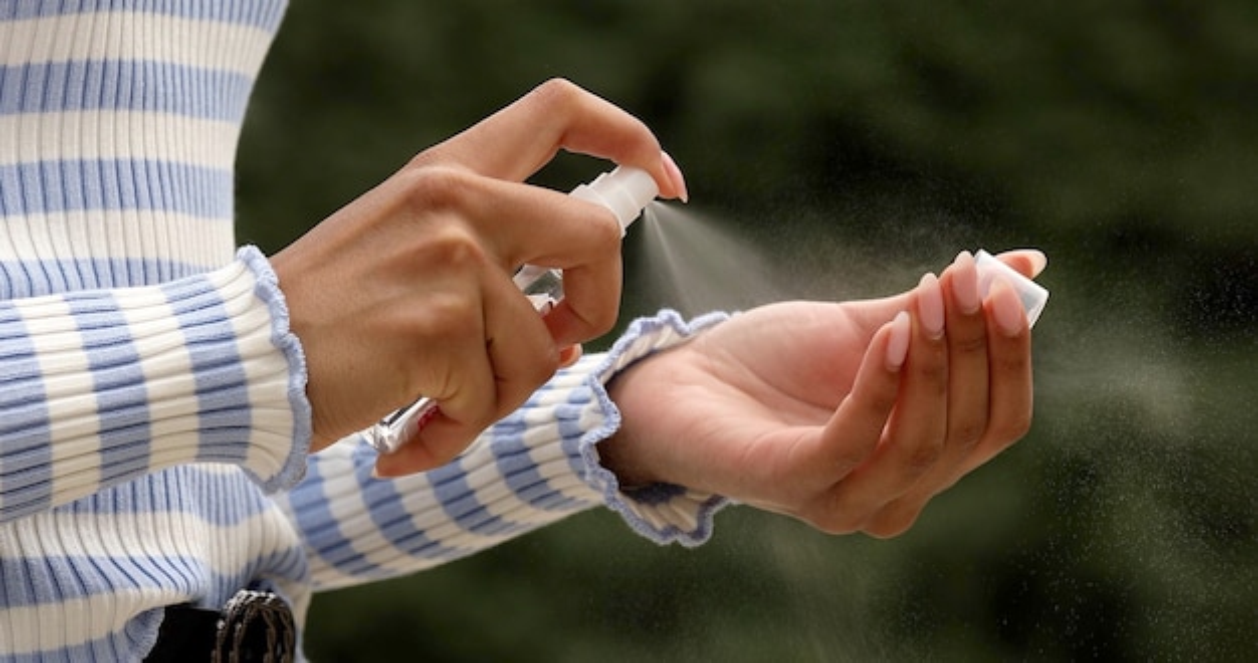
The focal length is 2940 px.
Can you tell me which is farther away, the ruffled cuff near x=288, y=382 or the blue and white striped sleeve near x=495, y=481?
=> the blue and white striped sleeve
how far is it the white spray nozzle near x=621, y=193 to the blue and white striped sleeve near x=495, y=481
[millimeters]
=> about 226 mm
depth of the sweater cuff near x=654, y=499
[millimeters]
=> about 1122 mm
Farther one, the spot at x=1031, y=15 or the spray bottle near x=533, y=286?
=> the spot at x=1031, y=15
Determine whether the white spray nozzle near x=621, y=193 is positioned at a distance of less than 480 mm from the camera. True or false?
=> false
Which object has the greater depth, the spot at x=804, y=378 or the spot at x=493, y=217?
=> the spot at x=804, y=378
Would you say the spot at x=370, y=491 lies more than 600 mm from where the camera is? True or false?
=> true
